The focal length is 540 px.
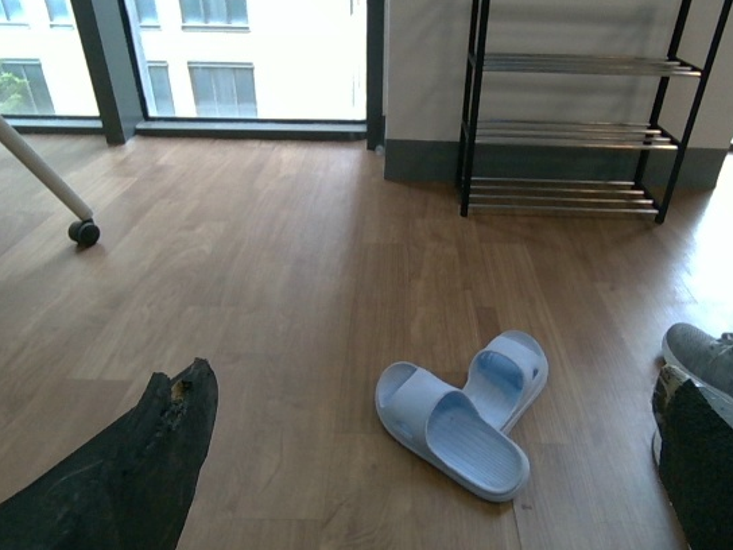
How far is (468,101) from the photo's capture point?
1272 mm

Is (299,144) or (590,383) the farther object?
(299,144)

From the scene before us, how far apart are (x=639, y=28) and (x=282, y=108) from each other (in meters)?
1.185

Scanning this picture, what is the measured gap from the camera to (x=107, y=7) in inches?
63.17

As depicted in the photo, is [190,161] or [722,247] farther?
[190,161]

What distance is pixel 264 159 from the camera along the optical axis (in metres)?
1.611

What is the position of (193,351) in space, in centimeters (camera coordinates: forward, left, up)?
(87.4, 27.8, -12.2)

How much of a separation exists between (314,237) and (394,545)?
71.8 centimetres

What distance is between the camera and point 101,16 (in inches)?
62.22

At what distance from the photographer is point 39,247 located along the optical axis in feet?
3.866

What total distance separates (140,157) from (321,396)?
1.190m

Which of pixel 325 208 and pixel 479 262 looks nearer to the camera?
pixel 479 262

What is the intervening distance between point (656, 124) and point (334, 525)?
3.981ft

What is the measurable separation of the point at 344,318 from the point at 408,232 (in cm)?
34.4

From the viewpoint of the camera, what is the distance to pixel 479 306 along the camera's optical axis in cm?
96.1

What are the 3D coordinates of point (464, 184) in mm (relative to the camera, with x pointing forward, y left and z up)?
(1246, -228, 212)

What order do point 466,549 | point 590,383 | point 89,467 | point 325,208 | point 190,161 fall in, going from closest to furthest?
point 89,467 < point 466,549 < point 590,383 < point 325,208 < point 190,161

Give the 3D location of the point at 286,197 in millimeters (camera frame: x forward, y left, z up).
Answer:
(1380, 205, 198)

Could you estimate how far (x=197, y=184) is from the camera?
1.457 m

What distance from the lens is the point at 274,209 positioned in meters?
1.319

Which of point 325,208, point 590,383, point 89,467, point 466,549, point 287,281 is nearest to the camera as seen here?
point 89,467

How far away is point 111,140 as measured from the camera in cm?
176.0

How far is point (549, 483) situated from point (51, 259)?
1042 millimetres
